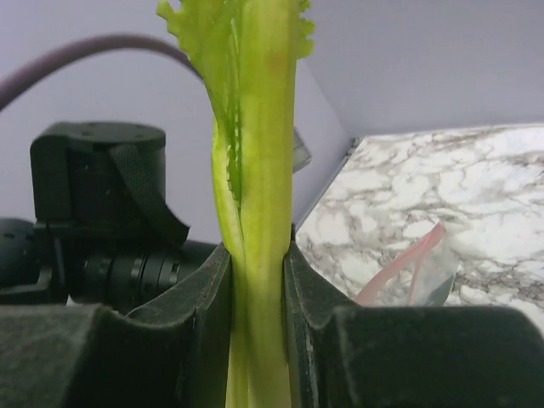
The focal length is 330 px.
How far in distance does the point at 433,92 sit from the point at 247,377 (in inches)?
26.68

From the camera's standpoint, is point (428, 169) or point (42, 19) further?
point (428, 169)

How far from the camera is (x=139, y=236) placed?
0.675ft

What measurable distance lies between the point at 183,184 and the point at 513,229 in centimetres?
55.0

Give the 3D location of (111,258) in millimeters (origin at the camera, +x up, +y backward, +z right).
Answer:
(-33, -205, -100)

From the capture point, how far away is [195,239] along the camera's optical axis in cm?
66.7

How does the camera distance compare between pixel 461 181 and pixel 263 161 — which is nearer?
pixel 263 161

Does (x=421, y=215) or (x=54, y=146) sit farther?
(x=421, y=215)

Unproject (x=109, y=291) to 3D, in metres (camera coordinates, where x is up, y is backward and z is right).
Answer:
(-0.053, -0.204, -0.102)

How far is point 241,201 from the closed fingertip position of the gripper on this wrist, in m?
0.040

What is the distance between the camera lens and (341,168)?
2.730 ft

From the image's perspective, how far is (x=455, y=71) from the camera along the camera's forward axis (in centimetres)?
58.8

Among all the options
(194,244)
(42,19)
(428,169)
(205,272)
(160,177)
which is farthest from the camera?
(428,169)

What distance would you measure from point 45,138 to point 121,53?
46.4 cm

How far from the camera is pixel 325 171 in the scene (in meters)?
0.869

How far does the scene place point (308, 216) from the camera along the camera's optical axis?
769 mm

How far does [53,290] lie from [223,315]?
0.139 m

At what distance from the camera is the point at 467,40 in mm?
533

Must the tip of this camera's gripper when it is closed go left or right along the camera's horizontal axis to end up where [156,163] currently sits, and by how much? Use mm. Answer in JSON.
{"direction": "left", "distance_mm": 62}

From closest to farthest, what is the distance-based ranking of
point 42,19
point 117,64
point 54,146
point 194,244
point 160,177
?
point 54,146, point 160,177, point 194,244, point 42,19, point 117,64

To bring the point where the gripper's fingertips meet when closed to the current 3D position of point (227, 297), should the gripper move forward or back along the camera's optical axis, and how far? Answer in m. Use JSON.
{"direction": "back", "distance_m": 0.037}

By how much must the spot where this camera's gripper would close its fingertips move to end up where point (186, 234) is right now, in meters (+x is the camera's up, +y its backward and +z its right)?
(0.001, -0.067, -0.051)

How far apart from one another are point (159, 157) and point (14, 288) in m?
0.105

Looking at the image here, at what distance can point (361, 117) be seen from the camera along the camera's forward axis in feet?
2.696

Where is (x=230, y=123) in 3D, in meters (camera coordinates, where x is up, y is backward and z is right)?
(0.028, -0.113, -0.015)

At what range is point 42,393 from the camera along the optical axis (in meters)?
0.030

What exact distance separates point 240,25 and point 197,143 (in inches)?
22.47
